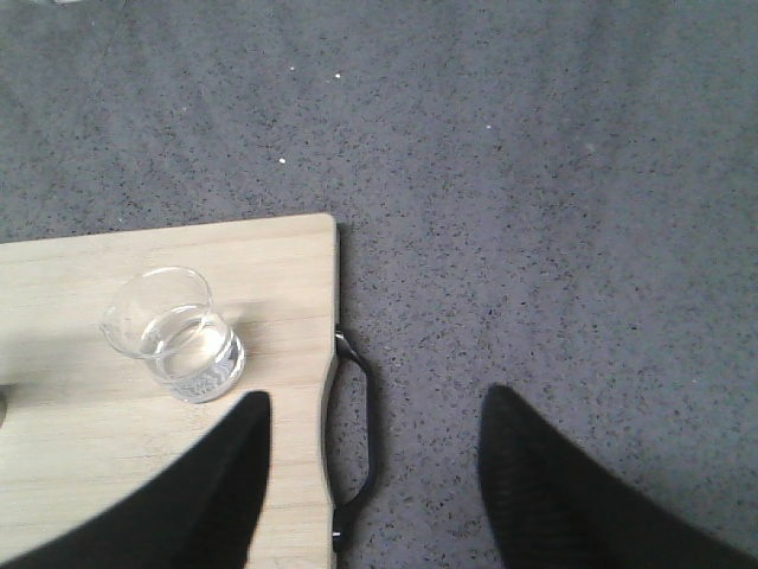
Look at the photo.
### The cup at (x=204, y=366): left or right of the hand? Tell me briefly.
Easy: left.

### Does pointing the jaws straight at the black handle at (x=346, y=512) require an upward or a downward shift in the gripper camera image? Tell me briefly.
Go down.

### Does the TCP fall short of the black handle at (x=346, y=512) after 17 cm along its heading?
No.

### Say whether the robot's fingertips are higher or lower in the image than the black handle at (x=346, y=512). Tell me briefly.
In the image, the robot's fingertips appear higher than the black handle at (x=346, y=512).

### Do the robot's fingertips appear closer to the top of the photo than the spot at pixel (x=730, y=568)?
Yes.

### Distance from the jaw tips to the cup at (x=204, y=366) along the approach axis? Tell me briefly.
Something like 15.4 cm.

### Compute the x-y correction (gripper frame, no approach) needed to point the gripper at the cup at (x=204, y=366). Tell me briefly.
It's 8.6 cm left and 7.3 cm down.

